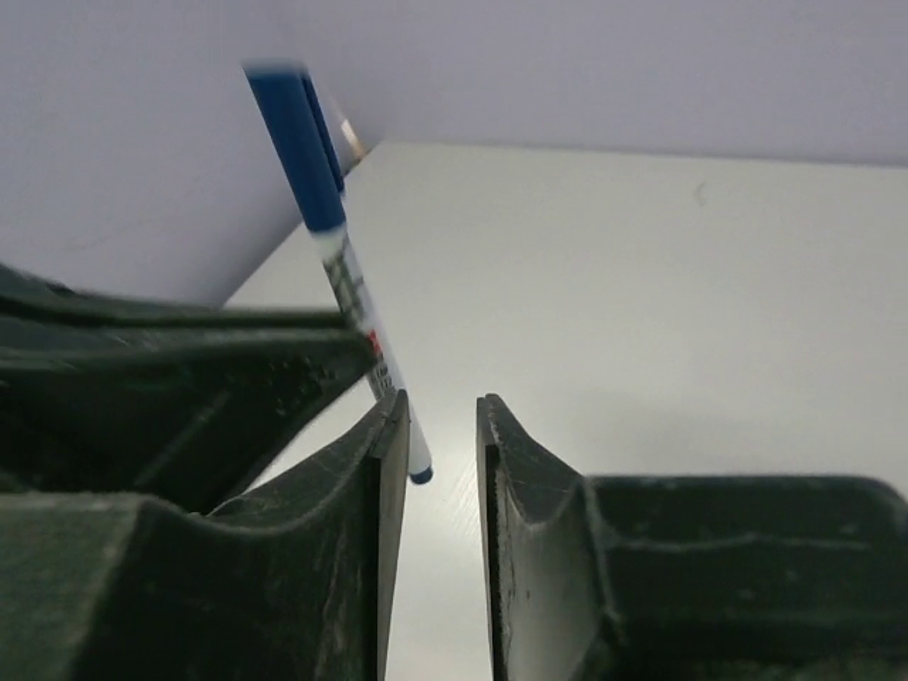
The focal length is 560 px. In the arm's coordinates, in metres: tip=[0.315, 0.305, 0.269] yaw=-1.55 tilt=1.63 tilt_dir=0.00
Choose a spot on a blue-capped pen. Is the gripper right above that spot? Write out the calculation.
Blue-capped pen: at (281, 88)
Going straight down, the gripper lands at: (603, 644)
Error right in the image ≈ -0.014 m
Error up in the image ≈ 0.037 m
Image right, in the arm's axes = (cos(yaw), sin(yaw)) = (cos(-1.55), sin(-1.55)) = (0.021, -1.000)
Image up, in the arm's axes = (-sin(yaw), cos(yaw)) = (1.000, 0.021)
Move = error right × image right + error up × image up = -0.014 × (0.021, -1.000) + 0.037 × (1.000, 0.021) = (0.037, 0.015) m
Target = tip + move = (0.315, 0.305) + (0.037, 0.015) = (0.352, 0.320) m
Length of the move = √(0.037² + 0.015²) = 0.040 m
Lined up (within 0.02 m)? 0.040 ≥ 0.02, so no
